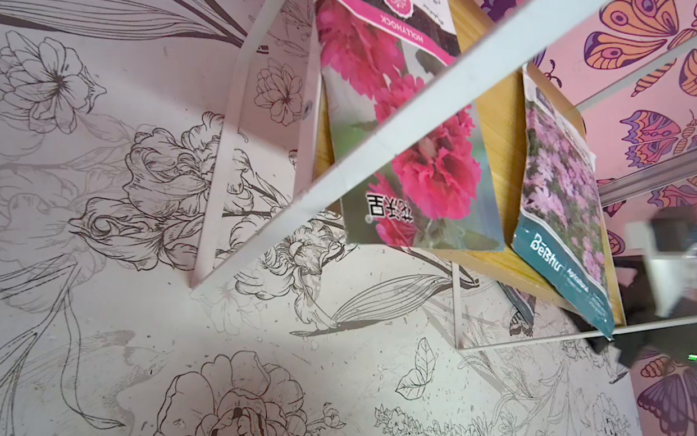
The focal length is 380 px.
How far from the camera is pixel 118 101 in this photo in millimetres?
276

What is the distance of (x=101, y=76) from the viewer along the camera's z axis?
0.275 meters

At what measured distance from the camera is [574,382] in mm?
527

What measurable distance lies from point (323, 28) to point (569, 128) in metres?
0.244

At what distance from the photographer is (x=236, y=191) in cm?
30.5

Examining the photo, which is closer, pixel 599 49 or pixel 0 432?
pixel 0 432

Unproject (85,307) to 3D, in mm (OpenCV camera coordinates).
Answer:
(-153, 50, 221)

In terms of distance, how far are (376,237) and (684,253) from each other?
0.339 metres

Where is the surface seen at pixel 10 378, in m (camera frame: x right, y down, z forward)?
(-0.172, 0.077, 0.192)

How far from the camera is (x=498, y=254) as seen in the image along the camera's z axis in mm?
202

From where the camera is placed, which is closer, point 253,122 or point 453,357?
point 253,122

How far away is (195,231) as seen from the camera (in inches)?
10.83

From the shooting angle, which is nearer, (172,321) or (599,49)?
(172,321)

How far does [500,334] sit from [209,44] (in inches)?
16.76

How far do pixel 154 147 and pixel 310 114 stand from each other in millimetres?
172

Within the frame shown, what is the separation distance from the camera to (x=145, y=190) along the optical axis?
0.265 meters

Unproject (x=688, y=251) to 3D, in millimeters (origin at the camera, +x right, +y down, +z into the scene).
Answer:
(301, 28, 324)

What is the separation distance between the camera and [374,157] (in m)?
0.119

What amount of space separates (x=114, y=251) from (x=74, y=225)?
2.5 cm

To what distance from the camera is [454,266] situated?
44.4 centimetres

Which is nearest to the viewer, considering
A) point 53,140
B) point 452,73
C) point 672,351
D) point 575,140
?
point 452,73

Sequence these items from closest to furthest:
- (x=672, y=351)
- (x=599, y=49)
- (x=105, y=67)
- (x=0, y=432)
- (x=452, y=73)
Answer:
(x=452, y=73) < (x=0, y=432) < (x=105, y=67) < (x=672, y=351) < (x=599, y=49)

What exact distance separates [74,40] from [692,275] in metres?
0.530
